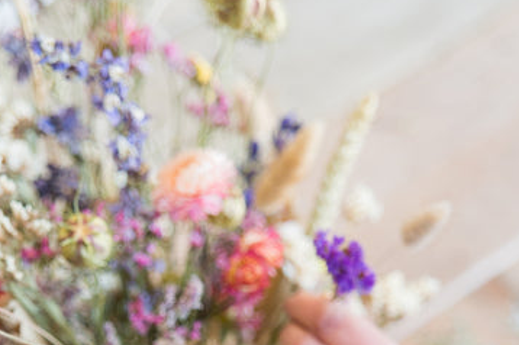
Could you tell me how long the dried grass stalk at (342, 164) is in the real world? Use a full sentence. The estimated length of the dried grass stalk at (342, 164) is 8.7 centimetres.
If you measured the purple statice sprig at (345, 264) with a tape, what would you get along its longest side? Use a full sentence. The real-world length of the purple statice sprig at (345, 264) comes to approximately 4.2 centimetres.
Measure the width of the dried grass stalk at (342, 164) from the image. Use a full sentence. The dried grass stalk at (342, 164) measures 1.2 centimetres across.
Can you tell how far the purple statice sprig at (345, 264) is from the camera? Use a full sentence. The camera sees the purple statice sprig at (345, 264) at a depth of 66.1 centimetres.
